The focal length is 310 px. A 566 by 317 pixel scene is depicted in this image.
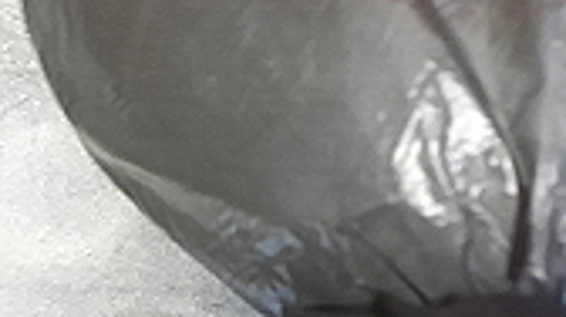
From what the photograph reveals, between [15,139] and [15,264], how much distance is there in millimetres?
108

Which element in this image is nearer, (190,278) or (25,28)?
(25,28)

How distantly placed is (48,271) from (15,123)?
134mm

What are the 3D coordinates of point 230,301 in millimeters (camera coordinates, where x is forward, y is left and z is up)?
(347, 59, -163)

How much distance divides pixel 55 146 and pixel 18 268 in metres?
0.11

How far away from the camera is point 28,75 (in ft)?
0.85

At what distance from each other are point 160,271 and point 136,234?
4.6 cm

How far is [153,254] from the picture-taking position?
0.31 m

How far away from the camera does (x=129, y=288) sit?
303 millimetres

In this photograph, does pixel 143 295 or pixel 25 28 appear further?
pixel 143 295

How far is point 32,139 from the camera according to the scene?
0.861 feet

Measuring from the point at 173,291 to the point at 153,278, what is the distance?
0.03m

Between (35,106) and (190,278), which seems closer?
(35,106)

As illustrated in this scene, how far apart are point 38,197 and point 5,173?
3.1 cm

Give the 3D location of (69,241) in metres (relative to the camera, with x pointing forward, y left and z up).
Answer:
(0.279, 0.196, -0.076)

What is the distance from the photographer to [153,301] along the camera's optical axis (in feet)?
1.03

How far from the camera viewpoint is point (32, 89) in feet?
0.85

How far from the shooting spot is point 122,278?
0.30 m

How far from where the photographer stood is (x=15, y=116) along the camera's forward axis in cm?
25.6

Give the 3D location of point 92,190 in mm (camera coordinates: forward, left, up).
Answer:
(283, 177, -30)

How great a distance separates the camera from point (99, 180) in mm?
285
